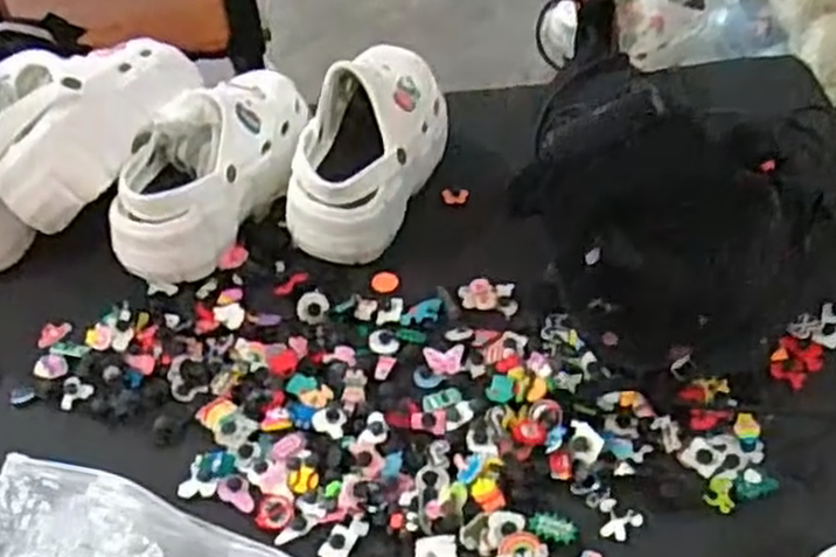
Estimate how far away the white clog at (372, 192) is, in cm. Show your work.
Endpoints: (409, 49), (322, 260)
True size ≈ 21.4 cm
Apparent size = √((409 − 322)² + (260 − 49)²) = 228 px
Focal length ≈ 880 px
Depth = focal length × true size ÷ apparent size = 880 × 21.4 ÷ 228 = 82.6 cm
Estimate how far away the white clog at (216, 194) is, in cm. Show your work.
Endpoints: (290, 79), (121, 266)
True size ≈ 23.0 cm
Apparent size = √((290 − 121)² + (266 − 79)²) = 252 px
Depth = focal length × true size ÷ apparent size = 880 × 23.0 ÷ 252 = 80.3 cm
